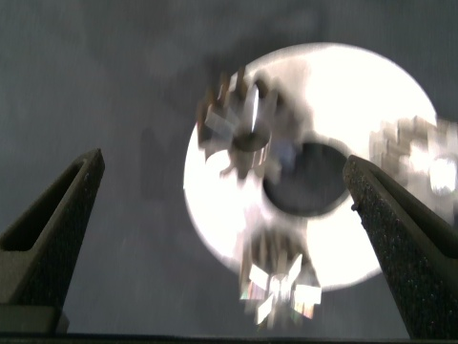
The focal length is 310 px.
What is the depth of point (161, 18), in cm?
15.9
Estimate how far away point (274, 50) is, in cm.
15.8
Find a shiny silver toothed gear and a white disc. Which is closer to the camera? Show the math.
Shiny silver toothed gear: pixel (248, 124), depth ≈ 12.1 cm
White disc: pixel (347, 90), depth ≈ 15.3 cm
Depths: 12.1 < 15.3
Closer to the camera: shiny silver toothed gear
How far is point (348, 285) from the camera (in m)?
0.19
